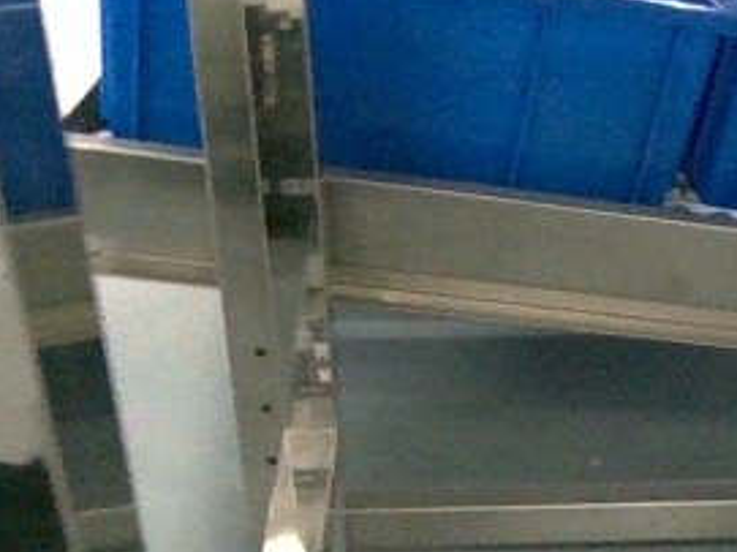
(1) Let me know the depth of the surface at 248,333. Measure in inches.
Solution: 31.9 inches
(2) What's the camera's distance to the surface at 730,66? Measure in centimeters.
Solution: 84.7 centimeters
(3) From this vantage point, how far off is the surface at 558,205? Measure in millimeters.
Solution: 828 millimeters
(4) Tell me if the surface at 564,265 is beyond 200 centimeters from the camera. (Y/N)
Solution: N
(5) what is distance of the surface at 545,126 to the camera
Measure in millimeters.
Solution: 851 millimeters
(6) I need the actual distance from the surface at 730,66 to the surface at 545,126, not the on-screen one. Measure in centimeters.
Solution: 15.2 centimeters
